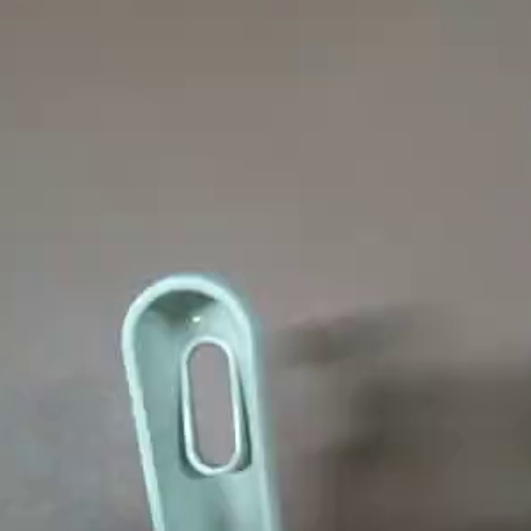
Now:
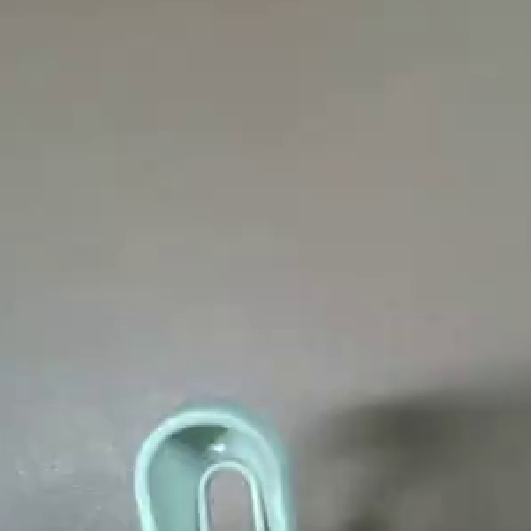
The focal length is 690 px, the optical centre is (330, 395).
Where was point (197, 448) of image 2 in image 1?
[179, 320]
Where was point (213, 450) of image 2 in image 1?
[193, 321]
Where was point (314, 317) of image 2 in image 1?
[297, 232]
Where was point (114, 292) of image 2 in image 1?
[109, 206]
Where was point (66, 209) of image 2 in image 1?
[64, 127]
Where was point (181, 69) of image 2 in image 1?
out of view
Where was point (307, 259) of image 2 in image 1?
[292, 177]
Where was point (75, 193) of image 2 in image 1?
[73, 111]
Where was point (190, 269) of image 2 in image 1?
[181, 186]
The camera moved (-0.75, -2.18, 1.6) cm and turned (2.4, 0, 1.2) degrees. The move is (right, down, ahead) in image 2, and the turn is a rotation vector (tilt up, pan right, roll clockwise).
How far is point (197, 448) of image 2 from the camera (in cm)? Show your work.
In image 1: (179, 320)
Lens distortion: small
Without the rotation = (179, 320) rotated by (-2.4, 0, -1.2) degrees = (178, 352)
Parallax in y = 352 - 448 = -96 px
Pixels from centre = 352 - 395 = -43 px
Depth = (focal length * move down - pixels from centre * move ahead) / parallax = (690 * (-2.18) - (-43) * 1.6) / (-96) = (-1504.2 - (-68.8)) / (-96) = -1435.4 / (-96) = 15.0 cm
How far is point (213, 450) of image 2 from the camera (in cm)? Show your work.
In image 1: (193, 321)
Lens distortion: small
Without the rotation = (193, 321) rotated by (-2.4, 0, -1.2) degrees = (192, 353)
Parallax in y = 353 - 450 = -97 px
Pixels from centre = 353 - 395 = -42 px
Depth = (focal length * move down - pixels from centre * move ahead) / parallax = (690 * (-2.18) - (-42) * 1.6) / (-97) = (-1504.2 - (-67.2)) / (-97) = -1437 / (-97) = 14.8 cm
